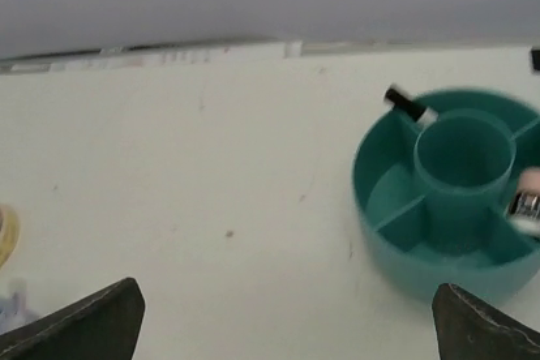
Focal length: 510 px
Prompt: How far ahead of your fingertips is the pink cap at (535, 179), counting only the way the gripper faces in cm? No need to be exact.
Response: 16 centimeters

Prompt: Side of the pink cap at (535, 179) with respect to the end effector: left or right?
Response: Right

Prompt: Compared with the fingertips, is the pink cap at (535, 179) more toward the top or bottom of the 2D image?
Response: Top

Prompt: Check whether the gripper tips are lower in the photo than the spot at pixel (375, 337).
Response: No

